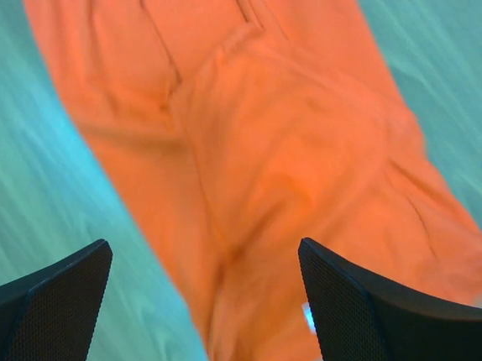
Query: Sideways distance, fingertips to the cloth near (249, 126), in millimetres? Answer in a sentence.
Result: Measured left/right from the fingertips, the cloth near (249, 126) sits 33mm to the right.
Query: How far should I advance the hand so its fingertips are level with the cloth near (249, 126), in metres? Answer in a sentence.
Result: In the gripper's forward direction, the gap from the tips to the cloth near (249, 126) measures 0.131m.
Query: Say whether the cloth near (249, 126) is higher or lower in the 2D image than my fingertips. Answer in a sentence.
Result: In the 2D image, the cloth near (249, 126) appears higher than the fingertips.
